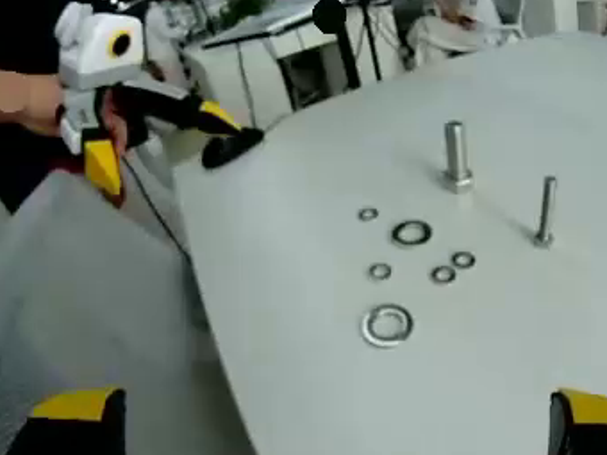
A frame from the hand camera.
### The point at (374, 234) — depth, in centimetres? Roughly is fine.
33

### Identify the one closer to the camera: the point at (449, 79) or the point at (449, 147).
point at (449, 147)

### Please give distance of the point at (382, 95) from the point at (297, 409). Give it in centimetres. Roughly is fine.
55

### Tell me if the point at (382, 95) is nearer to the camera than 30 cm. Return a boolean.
False

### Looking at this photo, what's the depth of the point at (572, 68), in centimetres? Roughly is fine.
53

